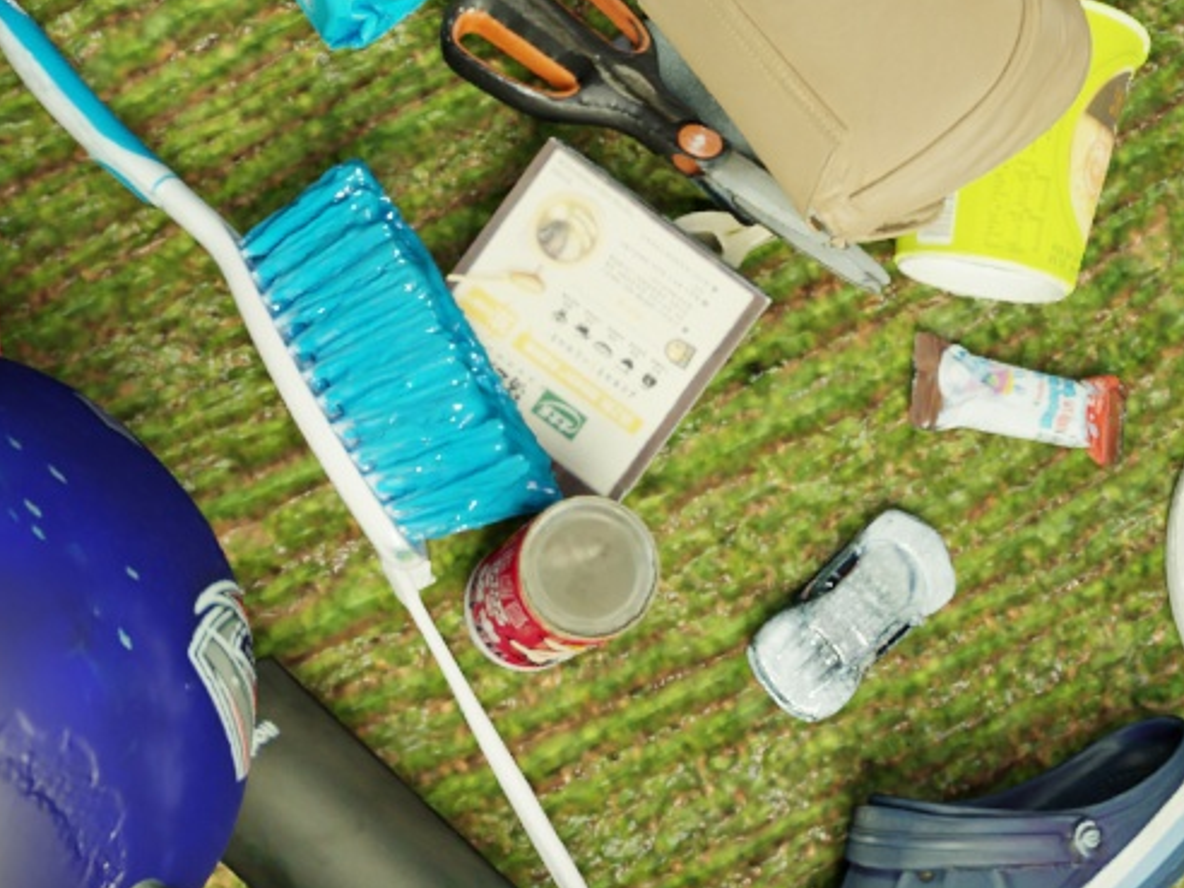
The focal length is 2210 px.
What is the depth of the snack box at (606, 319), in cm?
91.3
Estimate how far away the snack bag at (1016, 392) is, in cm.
99.3
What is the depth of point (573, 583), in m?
0.830
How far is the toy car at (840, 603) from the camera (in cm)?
94.2
